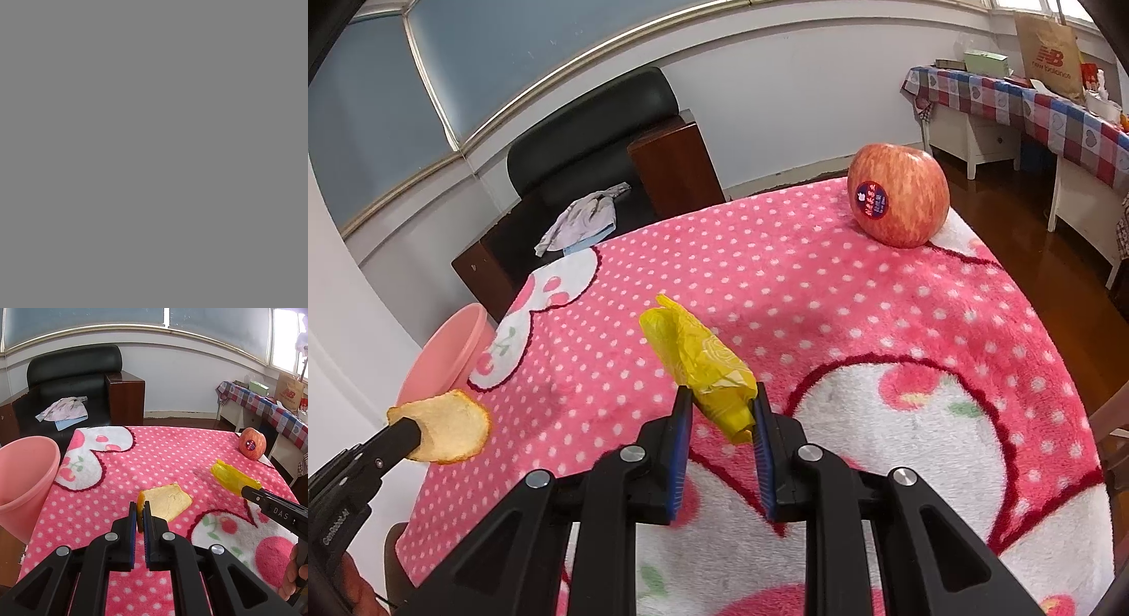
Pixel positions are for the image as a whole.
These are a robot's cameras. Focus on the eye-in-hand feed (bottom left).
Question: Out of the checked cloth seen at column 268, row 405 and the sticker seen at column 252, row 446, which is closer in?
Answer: sticker

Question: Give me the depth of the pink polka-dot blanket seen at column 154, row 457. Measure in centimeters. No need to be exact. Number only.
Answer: 32

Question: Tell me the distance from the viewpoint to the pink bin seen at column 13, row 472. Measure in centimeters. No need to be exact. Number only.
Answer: 28

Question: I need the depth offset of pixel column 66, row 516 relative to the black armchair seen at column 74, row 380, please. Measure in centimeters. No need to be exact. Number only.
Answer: -80

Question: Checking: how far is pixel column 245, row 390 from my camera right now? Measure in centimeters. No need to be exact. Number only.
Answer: 133

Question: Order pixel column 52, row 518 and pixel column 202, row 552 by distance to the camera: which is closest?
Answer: pixel column 202, row 552

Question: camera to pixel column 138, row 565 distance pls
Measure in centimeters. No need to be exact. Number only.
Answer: 16

